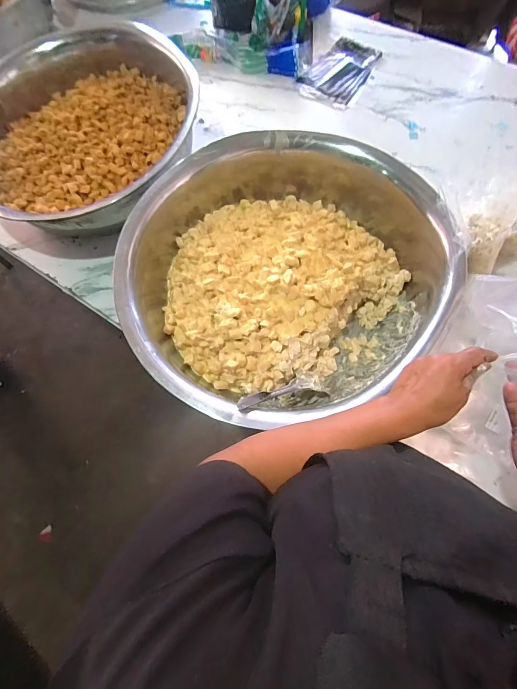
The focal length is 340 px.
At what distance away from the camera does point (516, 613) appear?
17.9cm

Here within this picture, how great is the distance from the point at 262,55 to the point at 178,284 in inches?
32.58

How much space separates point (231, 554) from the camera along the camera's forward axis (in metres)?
0.19

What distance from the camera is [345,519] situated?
0.684 ft

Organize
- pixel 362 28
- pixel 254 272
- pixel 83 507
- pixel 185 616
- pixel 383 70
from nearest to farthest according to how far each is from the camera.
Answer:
pixel 185 616 < pixel 254 272 < pixel 383 70 < pixel 362 28 < pixel 83 507

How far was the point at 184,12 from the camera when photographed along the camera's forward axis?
1.16m

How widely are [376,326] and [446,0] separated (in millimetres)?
1847

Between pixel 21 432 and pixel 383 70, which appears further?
pixel 21 432

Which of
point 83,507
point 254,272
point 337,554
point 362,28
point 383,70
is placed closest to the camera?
point 337,554

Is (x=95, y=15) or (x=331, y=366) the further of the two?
(x=95, y=15)

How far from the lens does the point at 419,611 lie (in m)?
0.17

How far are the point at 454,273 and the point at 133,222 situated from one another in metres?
0.53

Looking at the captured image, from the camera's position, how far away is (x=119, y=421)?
1436mm

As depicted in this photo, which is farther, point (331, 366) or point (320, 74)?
point (320, 74)

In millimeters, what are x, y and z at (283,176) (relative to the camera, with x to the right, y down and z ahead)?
(58, -394, 794)

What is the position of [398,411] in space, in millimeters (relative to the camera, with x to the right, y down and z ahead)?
(152, 72, 366)

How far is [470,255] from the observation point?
66.6 cm

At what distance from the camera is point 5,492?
1.29 meters

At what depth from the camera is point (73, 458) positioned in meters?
1.33

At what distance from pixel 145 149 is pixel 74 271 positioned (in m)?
0.32

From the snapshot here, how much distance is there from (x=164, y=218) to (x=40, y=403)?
116.5 cm

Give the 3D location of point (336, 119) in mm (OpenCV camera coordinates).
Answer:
(211, -606, 909)

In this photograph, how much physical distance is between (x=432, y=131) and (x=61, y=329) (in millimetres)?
1617
